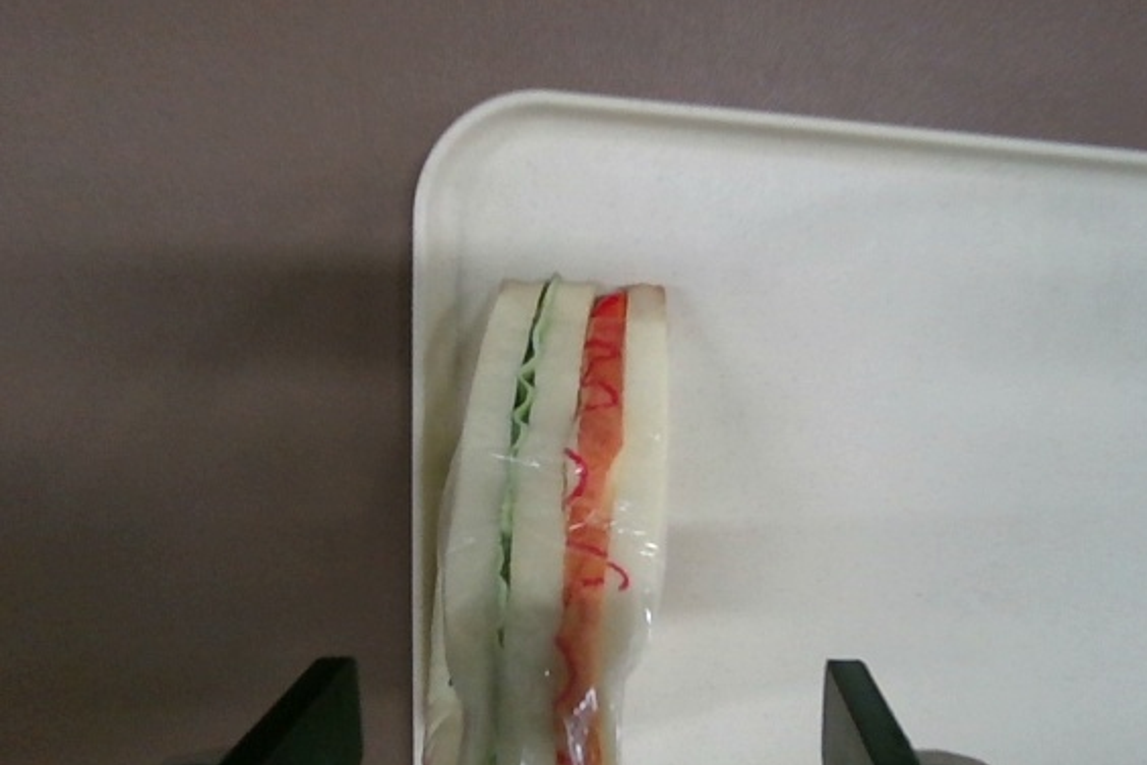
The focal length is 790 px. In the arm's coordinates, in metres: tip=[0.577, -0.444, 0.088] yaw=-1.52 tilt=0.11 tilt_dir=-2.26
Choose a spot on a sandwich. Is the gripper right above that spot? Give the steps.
Sandwich: pixel (554, 570)
Going straight down, the gripper lands at: (597, 667)
Offset right in the picture ≈ -0.009 m
Offset up in the picture ≈ 0.015 m
Picture right, in the arm's axes = (cos(yaw), sin(yaw)) = (cos(-1.52), sin(-1.52)) = (0.051, -0.999)
Picture up, in the arm's axes = (-sin(yaw), cos(yaw)) = (0.999, 0.051)
Move = offset right * picture right + offset up * picture up = -0.009 * (0.051, -0.999) + 0.015 * (0.999, 0.051) = (0.015, 0.010) m
Goal = tip + move = (0.577, -0.444) + (0.015, 0.010) = (0.592, -0.434) m
Distance to move = sqrt(0.015^2 + 0.010^2) = 0.018 m
Lined up (within 0.02 m)? 0.018 < 0.02, so yes
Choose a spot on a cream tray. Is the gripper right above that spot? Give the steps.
Cream tray: pixel (977, 426)
Going straight down, the gripper lands at: (597, 667)
Offset right in the picture ≈ 0.121 m
Offset up in the picture ≈ 0.027 m
Picture right, in the arm's axes = (cos(yaw), sin(yaw)) = (cos(-1.52), sin(-1.52)) = (0.051, -0.999)
Picture up, in the arm's axes = (-sin(yaw), cos(yaw)) = (0.999, 0.051)
Move = offset right * picture right + offset up * picture up = 0.121 * (0.051, -0.999) + 0.027 * (0.999, 0.051) = (0.033, -0.120) m
Goal = tip + move = (0.577, -0.444) + (0.033, -0.120) = (0.610, -0.564) m
Distance to move = sqrt(0.033^2 + (-0.120)^2) = 0.124 m
Lined up (within 0.02 m)? 0.124 >= 0.02, so no
